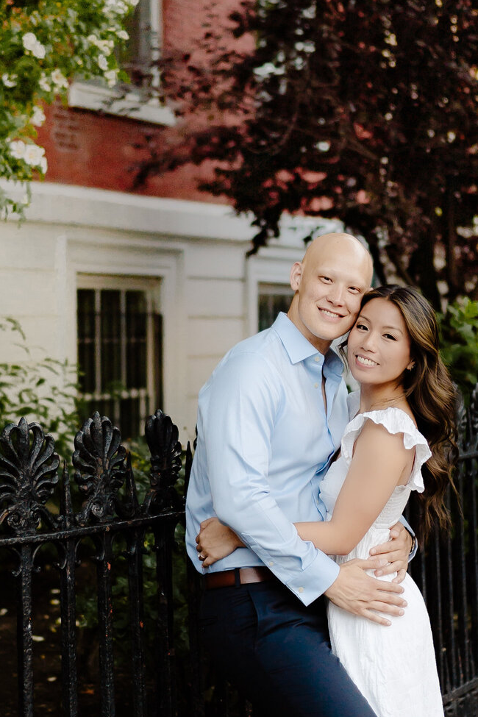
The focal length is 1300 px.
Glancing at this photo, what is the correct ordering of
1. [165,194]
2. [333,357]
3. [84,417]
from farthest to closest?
[165,194] → [84,417] → [333,357]

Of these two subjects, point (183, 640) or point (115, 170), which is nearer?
point (183, 640)

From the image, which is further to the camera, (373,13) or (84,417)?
(84,417)

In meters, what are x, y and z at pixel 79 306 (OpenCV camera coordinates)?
(-1.31, -0.42, 10.97)

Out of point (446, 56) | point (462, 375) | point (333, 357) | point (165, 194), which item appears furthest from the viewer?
point (165, 194)

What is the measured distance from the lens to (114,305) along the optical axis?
1134 cm

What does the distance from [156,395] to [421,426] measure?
8436 mm

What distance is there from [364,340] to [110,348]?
817 cm

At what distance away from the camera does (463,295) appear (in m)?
9.71

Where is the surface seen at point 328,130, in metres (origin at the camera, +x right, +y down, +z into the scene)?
(0.58, -1.46, 8.52)

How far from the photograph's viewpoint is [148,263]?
11499mm

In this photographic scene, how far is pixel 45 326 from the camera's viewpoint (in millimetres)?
10264

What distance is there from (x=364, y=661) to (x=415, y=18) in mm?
5571

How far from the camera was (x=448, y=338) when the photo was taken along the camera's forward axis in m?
6.94

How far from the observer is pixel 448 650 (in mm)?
4690

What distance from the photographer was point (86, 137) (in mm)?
10681

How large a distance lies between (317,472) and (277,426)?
23cm

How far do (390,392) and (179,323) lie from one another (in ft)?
28.2

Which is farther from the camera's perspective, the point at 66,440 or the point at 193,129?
the point at 193,129

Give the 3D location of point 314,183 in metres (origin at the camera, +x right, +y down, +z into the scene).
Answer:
(0.54, -1.23, 9.34)

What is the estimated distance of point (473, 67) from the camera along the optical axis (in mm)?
8406

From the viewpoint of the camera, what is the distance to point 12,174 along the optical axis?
7093 mm

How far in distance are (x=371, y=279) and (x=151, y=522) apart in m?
0.84
